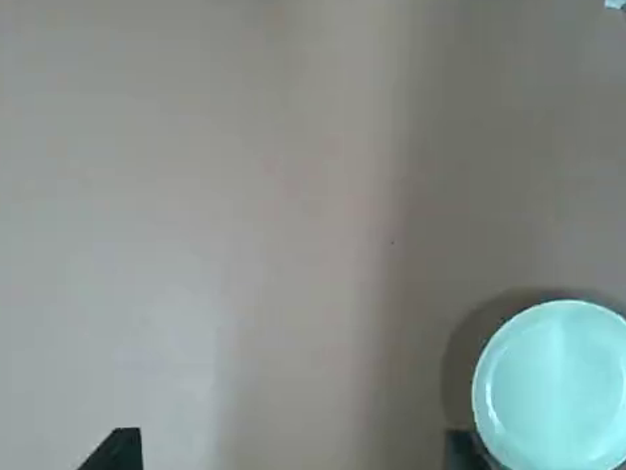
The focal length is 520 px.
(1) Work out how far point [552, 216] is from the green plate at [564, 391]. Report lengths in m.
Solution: Just about 0.190 metres.
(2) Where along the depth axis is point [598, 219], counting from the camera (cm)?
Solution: It's about 54.7 centimetres away.
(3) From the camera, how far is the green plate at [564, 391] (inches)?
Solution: It's about 21.2 inches away.
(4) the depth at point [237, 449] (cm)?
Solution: Somewhere near 55.1 centimetres.
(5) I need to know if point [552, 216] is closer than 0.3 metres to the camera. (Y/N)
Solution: N
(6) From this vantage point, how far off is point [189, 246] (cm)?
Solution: 55.3 centimetres from the camera.
